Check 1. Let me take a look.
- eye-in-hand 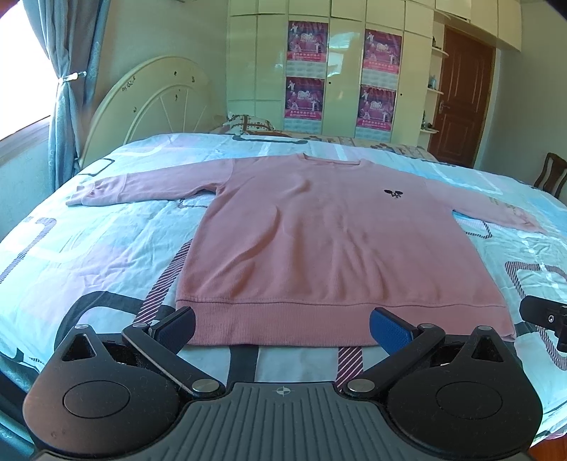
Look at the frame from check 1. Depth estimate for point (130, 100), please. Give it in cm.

95.4 centimeters

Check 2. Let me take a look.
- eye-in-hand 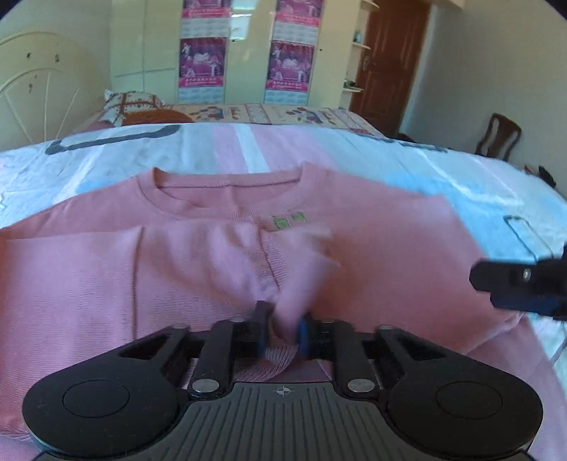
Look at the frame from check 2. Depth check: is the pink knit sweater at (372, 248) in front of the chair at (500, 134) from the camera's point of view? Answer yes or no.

yes

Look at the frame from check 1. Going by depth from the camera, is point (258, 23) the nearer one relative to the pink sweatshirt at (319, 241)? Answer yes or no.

no

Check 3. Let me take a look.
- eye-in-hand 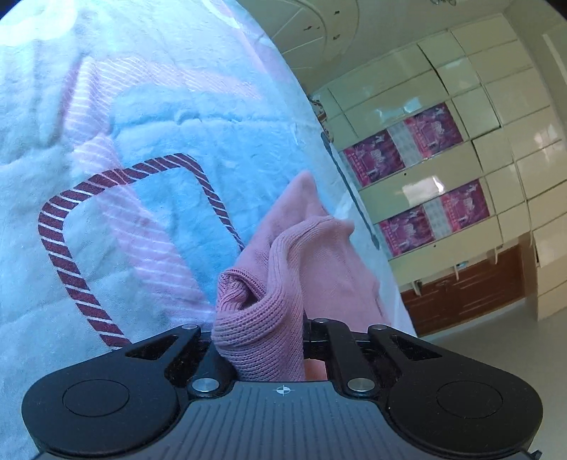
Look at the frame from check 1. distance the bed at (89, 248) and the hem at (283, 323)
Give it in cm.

33.6 centimeters

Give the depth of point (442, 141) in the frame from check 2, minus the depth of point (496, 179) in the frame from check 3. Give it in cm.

74.6 centimeters

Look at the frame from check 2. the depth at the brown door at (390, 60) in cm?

237.6 centimeters

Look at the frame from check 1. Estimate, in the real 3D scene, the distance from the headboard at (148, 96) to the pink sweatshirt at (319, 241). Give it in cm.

127.7 centimeters

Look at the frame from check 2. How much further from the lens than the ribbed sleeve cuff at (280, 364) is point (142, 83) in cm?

152.1 centimeters

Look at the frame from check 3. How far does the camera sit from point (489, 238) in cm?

201.6 centimeters

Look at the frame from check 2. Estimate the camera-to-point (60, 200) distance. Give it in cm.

21.2 centimeters

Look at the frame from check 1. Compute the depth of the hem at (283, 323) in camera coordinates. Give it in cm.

27.3 centimeters

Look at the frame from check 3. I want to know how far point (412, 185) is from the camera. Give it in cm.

211.9 centimeters

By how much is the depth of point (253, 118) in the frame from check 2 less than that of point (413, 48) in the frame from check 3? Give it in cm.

21.3 centimeters

